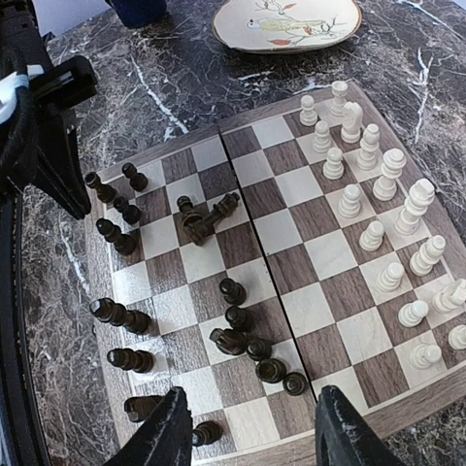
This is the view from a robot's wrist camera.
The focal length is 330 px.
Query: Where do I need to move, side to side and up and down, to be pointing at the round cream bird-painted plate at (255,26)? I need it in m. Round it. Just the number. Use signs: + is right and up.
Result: 0.00, 0.17
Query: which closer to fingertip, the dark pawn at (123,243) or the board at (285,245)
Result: board
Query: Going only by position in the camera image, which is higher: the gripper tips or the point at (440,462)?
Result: The gripper tips
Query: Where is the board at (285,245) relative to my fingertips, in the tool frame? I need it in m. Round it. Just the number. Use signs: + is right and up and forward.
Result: 0.02, -0.02, 0.15
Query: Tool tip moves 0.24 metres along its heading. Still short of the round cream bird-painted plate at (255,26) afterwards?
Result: Yes
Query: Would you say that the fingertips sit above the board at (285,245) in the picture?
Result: No
